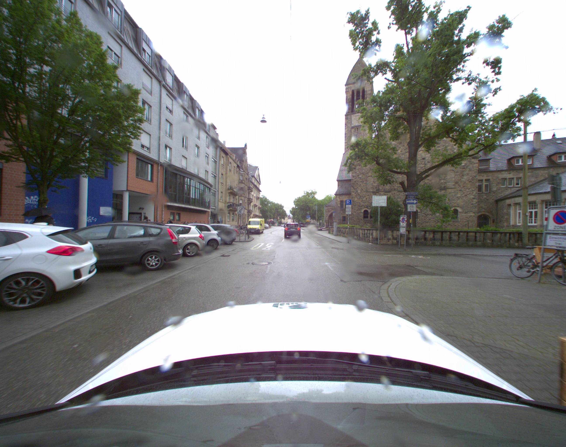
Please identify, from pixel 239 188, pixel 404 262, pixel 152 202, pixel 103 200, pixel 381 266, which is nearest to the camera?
pixel 381 266

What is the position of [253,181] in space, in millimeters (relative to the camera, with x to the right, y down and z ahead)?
(-12417, -14810, 77844)

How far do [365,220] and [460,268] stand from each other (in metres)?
26.9

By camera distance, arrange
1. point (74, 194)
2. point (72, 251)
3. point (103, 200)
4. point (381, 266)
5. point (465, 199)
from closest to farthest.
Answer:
point (72, 251) → point (381, 266) → point (74, 194) → point (103, 200) → point (465, 199)

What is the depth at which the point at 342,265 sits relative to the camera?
752cm

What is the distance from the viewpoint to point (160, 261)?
6.91m

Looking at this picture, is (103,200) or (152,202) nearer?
(103,200)

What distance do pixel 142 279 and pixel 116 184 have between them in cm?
1580

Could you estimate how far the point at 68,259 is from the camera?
4.07 metres

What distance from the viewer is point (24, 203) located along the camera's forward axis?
11.0 meters

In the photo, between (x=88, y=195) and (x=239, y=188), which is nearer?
(x=88, y=195)

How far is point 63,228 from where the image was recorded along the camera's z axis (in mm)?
4607

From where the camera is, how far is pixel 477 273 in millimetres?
6919

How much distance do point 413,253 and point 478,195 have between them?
87.7 ft

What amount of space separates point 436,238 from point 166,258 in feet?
56.0

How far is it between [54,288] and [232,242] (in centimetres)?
1172

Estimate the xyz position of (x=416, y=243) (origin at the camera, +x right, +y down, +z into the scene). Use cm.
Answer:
(943, 149, 1541)

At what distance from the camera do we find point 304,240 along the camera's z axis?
19.7m

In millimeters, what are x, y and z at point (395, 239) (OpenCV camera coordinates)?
(7923, 1244, 15466)

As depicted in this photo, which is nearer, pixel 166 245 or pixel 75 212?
pixel 166 245

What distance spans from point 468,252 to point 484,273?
7.23m

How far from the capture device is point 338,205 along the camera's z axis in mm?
38063

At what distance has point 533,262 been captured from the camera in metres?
6.20
